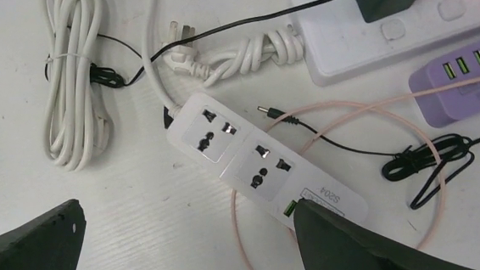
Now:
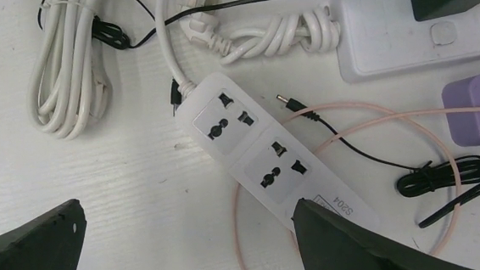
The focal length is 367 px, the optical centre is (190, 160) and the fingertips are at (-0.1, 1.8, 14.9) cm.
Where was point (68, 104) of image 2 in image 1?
[74, 138]
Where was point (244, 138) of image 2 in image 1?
[229, 146]
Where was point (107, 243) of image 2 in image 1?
[122, 263]
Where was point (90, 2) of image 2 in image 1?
[86, 51]
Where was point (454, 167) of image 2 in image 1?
[432, 147]
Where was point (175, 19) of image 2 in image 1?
[158, 54]
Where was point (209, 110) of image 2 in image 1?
[195, 126]
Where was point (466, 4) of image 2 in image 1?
[404, 2]
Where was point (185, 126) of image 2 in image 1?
[176, 144]
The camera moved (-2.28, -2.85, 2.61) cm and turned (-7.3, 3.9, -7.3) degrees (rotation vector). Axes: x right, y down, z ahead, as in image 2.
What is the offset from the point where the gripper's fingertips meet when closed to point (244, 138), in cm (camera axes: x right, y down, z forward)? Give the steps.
Match in image 1: (229, 146)
Lens distortion: small
With the camera's turn undone = (229, 146) rotated by (7.3, -3.9, 7.3) degrees = (209, 103)
Disparity in x = 209 − 244 = -35 px
Pixels from centre = 209 − 190 = 19 px
Depth = (focal length × move right − pixels from centre × move ahead) ÷ disparity = (367 × (-2.28) − 19 × 2.61) ÷ (-35) = (-836.76 − 49.59) ÷ (-35) = -886.35 ÷ (-35) = 25.3 cm
Right of the camera = (x − centre x) × depth ÷ focal length = (244 − 190) × 25.3 ÷ 367 = 3.7 cm
Down from the camera = (y − centre y) × depth ÷ focal length = (138 − 160) × 25.3 ÷ 367 = -1.5 cm
From the fingertips = (right, down, depth) − fingertips = (3.7, -1.5, 25.3) − (-0.1, 1.8, 14.9) = (3.8, -3.3, 10.4) cm
Between the fingers? no
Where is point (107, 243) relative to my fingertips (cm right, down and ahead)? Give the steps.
Match in image 1: (122, 263)
Lens distortion: small
With the camera's turn undone = (122, 263) rotated by (7.3, -3.9, 7.3) degrees = (88, 205)
Disparity in y = 205 − 243 = -38 px
Pixels from centre = 205 − 160 = 45 px
Depth = (focal length × move down − pixels from centre × move ahead) ÷ disparity = (367 × (-2.85) − 45 × 2.61) ÷ (-38) = (-1045.95 − 117.45) ÷ (-38) = -1163.4 ÷ (-38) = 30.6 cm
Right of the camera = (x − centre x) × depth ÷ focal length = (107 − 190) × 30.6 ÷ 367 = -6.9 cm
Down from the camera = (y − centre y) × depth ÷ focal length = (243 − 160) × 30.6 ÷ 367 = 6.9 cm
From the fingertips = (right, down, depth) − fingertips = (-6.9, 6.9, 30.6) − (-0.1, 1.8, 14.9) = (-6.8, 5.1, 15.7) cm
Between the fingers? no
